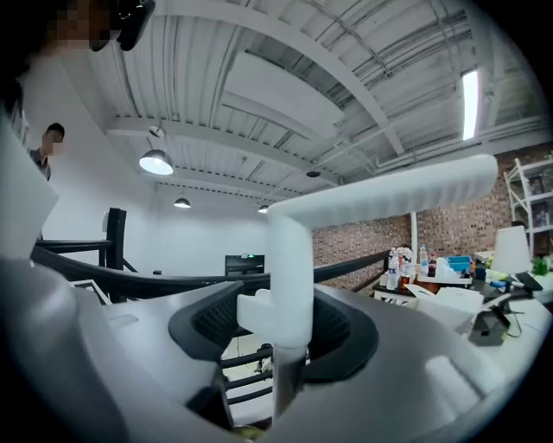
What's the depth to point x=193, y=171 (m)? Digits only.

3.506

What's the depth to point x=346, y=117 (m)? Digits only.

1.622

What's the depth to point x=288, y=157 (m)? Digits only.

2.722

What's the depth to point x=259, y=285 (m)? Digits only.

0.458

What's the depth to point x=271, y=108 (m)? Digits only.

1.339

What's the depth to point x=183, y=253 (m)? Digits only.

4.537

